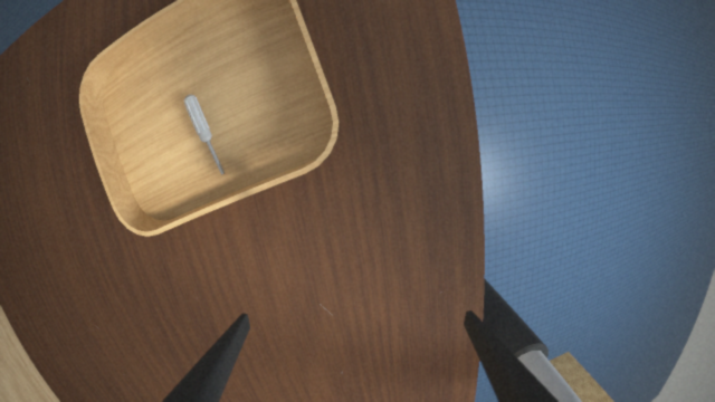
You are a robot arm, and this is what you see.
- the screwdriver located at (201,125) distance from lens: 0.247m
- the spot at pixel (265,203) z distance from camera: 0.285m
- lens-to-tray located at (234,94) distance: 0.254m
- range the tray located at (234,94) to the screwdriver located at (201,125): 0.042m
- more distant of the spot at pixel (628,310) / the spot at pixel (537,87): The spot at pixel (628,310)
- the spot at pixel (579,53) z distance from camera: 1.154m
